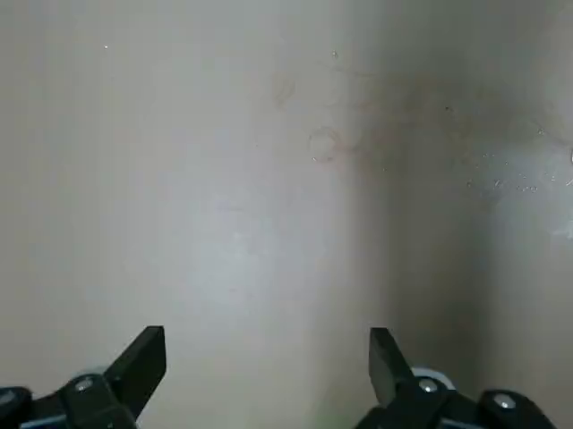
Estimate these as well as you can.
Checking the point at (43,346) against the point at (230,101), the farther from the camera turns out to be the point at (43,346).
From where the picture was taken, the point at (204,307) is about 62.0 cm away.
The 3D distance between the point at (204,307) and the point at (528,39) comes to 67.6 cm.
The vector from the point at (43,346) to the point at (476,281) has a length of 79.7 cm.
The depth of the point at (528,39) is 51.9 cm.
Seen from the camera, the point at (476,281) lies at a depth of 58.7 cm.
